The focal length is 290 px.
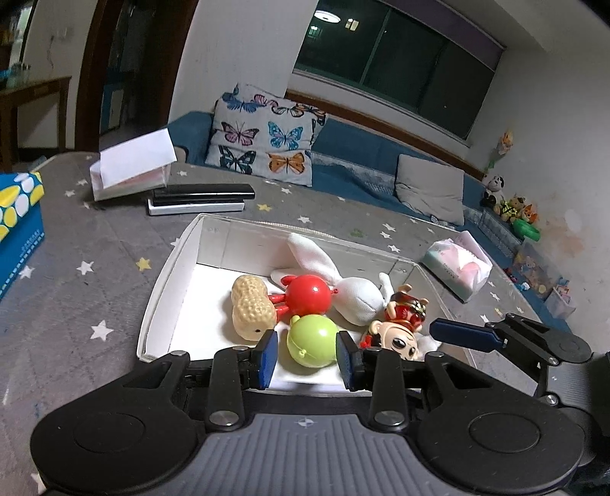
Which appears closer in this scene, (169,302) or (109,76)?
(169,302)

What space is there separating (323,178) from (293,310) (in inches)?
61.43

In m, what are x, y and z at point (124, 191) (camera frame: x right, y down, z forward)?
(-0.274, -0.115, 0.348)

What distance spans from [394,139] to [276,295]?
2.218 meters

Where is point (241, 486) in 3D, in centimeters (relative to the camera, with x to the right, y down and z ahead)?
(-1.2, 4.0, 3.9)

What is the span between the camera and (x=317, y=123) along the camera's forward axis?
1574mm

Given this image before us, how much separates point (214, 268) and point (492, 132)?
10.276ft

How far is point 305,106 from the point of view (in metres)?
1.567

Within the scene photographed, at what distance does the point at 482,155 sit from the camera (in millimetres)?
2385

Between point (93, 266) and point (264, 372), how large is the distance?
28.6 centimetres

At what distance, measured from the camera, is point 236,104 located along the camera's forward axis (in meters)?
1.428

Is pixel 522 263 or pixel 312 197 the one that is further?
pixel 522 263

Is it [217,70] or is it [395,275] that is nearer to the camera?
[395,275]

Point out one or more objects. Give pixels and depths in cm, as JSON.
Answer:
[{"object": "shallow white cardboard box", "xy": [164, 290], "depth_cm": 19.6}, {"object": "white plush rabbit", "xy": [358, 296], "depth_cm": 29.9}, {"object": "red round plastic toy", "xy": [308, 294], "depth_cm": 28.2}, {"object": "red costume", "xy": [403, 312], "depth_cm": 26.6}]

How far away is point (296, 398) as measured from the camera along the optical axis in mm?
171

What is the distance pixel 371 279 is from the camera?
14.39 inches

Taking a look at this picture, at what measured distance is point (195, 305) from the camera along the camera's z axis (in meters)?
0.278

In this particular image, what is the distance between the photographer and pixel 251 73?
157.1 cm
